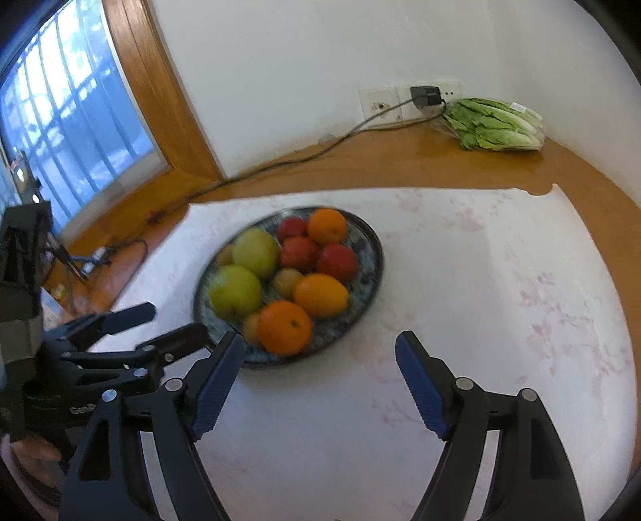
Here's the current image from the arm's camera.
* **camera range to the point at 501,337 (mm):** 130
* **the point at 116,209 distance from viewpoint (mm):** 448
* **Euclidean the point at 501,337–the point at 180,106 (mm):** 578
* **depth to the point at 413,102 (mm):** 425
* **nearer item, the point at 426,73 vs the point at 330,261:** point at 330,261
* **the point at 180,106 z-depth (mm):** 343
